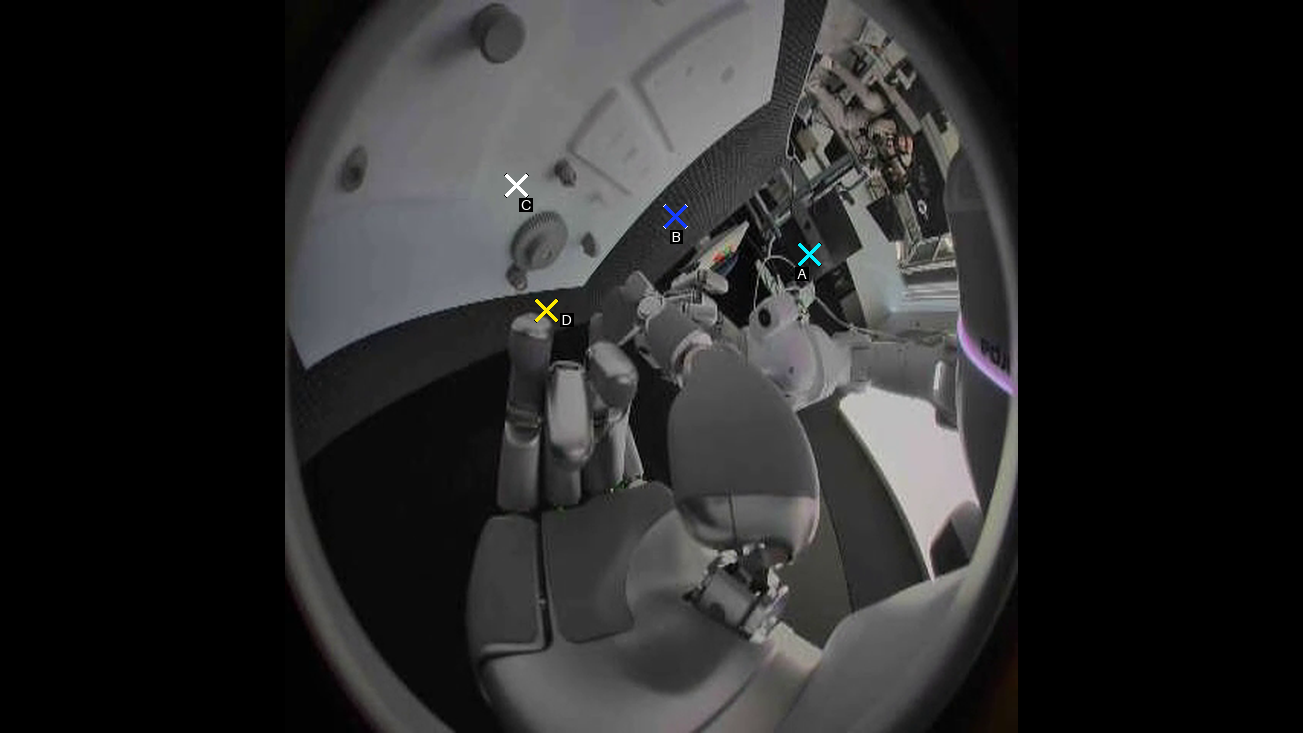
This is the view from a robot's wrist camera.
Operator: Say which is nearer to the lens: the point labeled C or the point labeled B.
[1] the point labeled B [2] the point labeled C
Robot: 2
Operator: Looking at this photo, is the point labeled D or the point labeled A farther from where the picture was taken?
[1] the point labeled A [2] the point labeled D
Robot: 1
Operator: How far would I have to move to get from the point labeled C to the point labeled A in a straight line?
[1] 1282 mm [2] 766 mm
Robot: 1
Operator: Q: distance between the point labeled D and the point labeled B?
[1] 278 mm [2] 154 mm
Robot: 1
